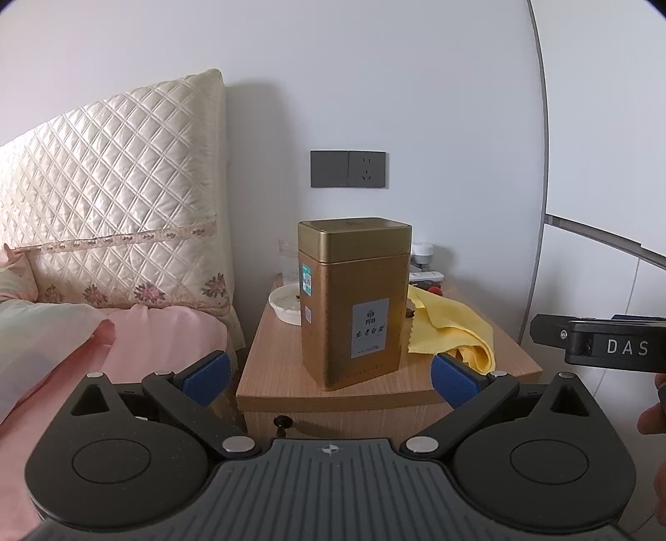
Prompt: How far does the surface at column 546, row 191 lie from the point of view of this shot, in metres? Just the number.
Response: 0.67

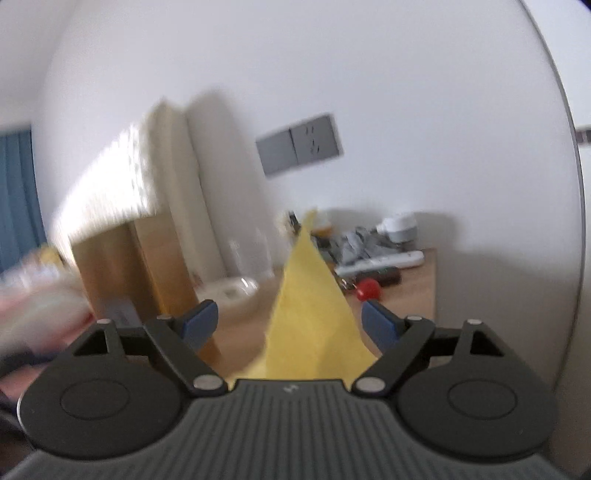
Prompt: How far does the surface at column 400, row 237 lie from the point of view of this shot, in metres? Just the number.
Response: 0.44

